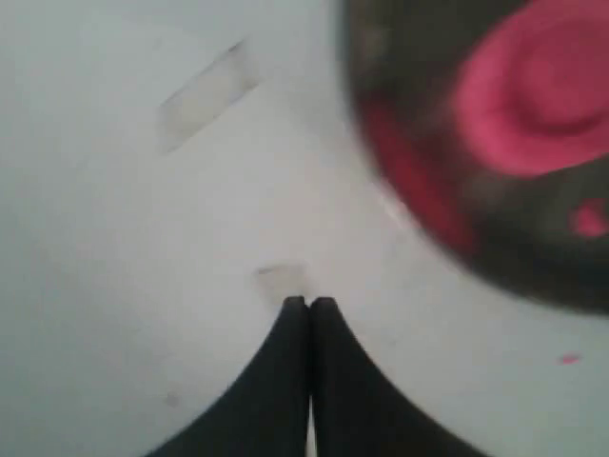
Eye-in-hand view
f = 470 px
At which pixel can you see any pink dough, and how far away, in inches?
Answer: <538, 90>, 8 inches
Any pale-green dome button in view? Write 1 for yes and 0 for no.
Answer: 0
